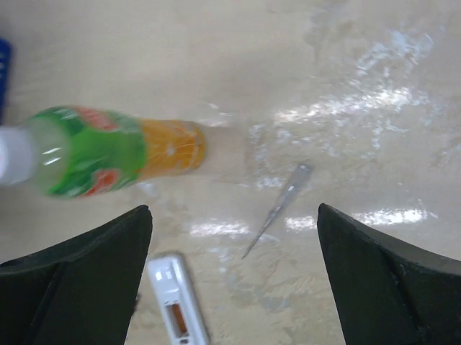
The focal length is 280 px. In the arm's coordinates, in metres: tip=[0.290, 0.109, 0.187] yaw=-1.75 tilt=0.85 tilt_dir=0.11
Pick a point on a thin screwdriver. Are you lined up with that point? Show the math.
Thin screwdriver: pixel (301, 174)
Going straight down, the gripper lands at: (283, 181)
Error right in the picture ≈ 0.020 m
Error up in the picture ≈ 0.009 m
Picture right, in the arm's axes = (cos(yaw), sin(yaw)) = (cos(-1.75), sin(-1.75)) = (-0.178, -0.984)
Picture up, in the arm's axes = (-sin(yaw), cos(yaw)) = (0.984, -0.178)
Move = error right × picture right + error up × picture up = 0.020 × (-0.178, -0.984) + 0.009 × (0.984, -0.178) = (0.005, -0.021) m
Goal = tip + move = (0.290, 0.109) + (0.005, -0.021) = (0.295, 0.088) m
Distance to move = √(0.005² + (-0.021)²) = 0.022 m
Lined up (within 0.02 m)? 0.022 ≥ 0.02, so no
